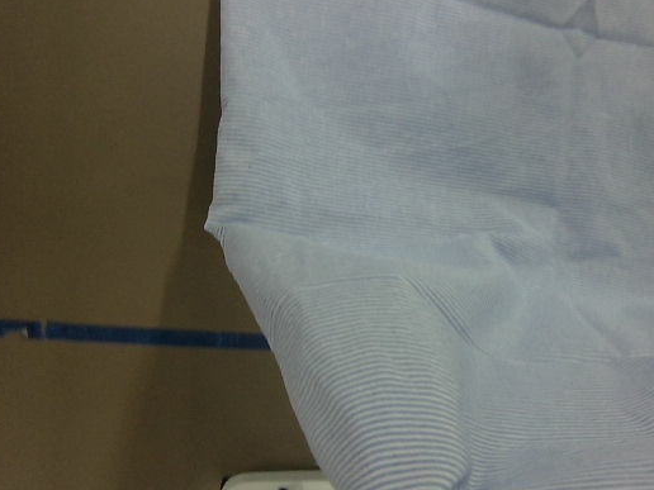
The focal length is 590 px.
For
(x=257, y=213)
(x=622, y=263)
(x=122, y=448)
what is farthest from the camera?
(x=622, y=263)

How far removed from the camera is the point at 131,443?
13.18 inches

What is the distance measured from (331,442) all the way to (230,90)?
0.206 meters

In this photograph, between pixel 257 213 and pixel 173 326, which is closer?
pixel 257 213

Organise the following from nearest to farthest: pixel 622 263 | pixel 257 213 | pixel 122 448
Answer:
1. pixel 257 213
2. pixel 122 448
3. pixel 622 263

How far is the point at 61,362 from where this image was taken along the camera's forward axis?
1.073 feet

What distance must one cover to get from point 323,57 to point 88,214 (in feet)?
0.518

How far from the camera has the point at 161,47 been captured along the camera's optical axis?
1.072ft

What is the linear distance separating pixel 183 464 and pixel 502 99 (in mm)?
289

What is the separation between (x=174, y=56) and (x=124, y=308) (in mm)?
142

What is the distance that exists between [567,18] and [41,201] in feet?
1.119

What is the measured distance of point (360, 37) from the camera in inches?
13.46

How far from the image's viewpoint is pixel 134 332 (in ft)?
1.092

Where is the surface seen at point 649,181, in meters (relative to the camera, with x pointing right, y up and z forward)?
(0.221, 0.044, 0.396)

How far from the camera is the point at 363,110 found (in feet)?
1.122

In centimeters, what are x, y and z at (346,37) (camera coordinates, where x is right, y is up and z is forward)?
(1.1, 12.1, 34.1)

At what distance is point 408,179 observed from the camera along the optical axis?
35.9cm

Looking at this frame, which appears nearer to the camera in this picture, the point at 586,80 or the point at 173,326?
the point at 173,326

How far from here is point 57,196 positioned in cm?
32.3

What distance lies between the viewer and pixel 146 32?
32.6 cm

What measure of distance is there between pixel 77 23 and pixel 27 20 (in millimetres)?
25

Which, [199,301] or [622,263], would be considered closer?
[199,301]

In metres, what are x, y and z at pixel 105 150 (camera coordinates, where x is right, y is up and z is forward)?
(-0.120, 0.052, 0.325)
